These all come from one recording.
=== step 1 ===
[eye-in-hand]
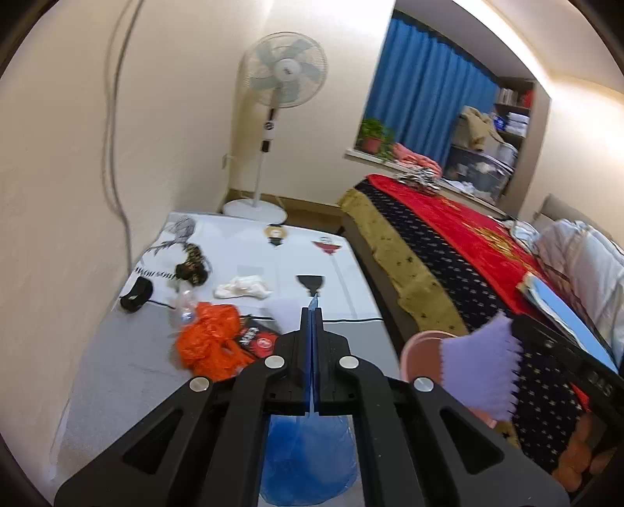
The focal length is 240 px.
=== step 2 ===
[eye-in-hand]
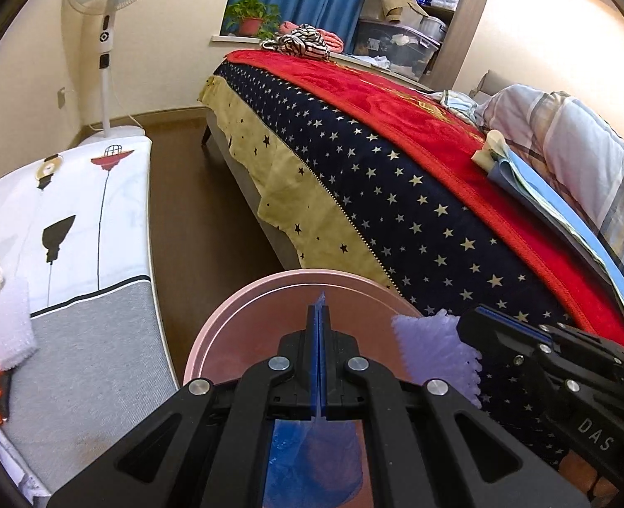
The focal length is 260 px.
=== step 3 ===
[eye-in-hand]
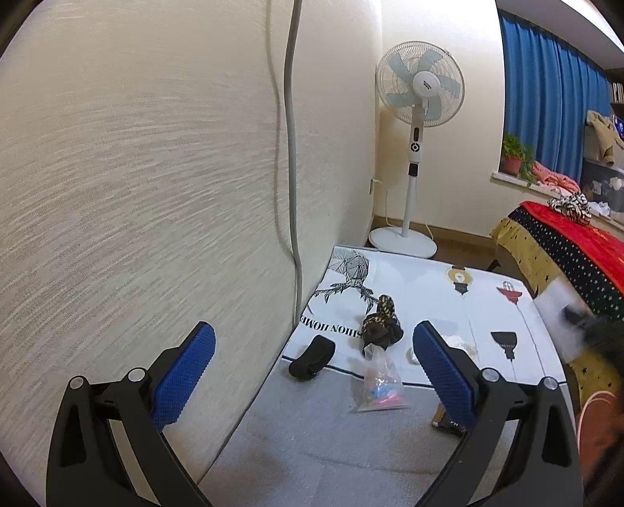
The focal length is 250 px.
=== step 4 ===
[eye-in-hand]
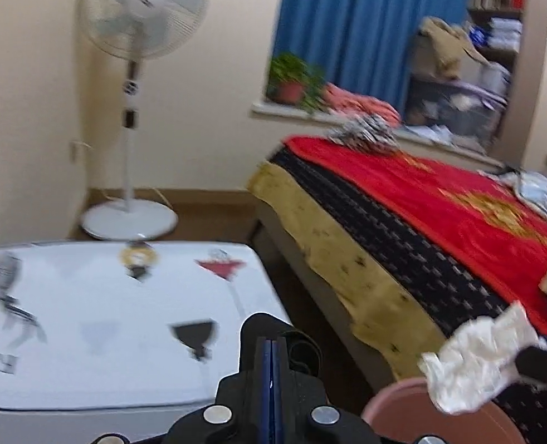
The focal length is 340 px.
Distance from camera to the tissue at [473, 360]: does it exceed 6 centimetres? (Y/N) Y
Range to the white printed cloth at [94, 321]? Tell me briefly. The camera is 38.1 centimetres from the white printed cloth at [94, 321].
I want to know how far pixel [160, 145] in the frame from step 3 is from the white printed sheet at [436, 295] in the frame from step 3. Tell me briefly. They're about 47.1 centimetres apart.
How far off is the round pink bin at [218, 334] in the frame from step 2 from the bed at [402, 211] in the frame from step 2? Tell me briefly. It comes to 20.4 centimetres.
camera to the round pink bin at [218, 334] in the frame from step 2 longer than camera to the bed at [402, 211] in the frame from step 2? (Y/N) N
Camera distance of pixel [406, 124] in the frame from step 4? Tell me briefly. Approximately 249.7 centimetres.
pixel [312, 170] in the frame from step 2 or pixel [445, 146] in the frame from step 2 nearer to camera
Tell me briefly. Pixel [445, 146] in the frame from step 2 is in front.
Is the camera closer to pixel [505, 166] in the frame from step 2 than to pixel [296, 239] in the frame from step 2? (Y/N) Y
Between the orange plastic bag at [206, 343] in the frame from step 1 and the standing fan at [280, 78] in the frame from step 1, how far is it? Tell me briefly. 117.8 centimetres
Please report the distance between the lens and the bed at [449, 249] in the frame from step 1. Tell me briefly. Its depth is about 56.9 centimetres.
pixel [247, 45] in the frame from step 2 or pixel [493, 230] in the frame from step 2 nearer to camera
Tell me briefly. Closer: pixel [493, 230] in the frame from step 2
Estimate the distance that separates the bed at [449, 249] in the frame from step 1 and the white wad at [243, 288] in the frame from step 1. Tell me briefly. Looks like 51.5 centimetres.
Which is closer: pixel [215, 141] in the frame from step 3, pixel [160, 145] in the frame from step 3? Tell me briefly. Closer: pixel [160, 145] in the frame from step 3
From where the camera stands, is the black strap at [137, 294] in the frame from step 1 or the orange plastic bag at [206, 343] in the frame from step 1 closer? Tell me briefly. That would be the orange plastic bag.
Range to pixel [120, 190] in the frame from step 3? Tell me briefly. It's about 8.7 centimetres away.
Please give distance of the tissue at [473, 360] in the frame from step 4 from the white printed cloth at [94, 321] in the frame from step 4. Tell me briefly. About 41.2 centimetres, straight-line.
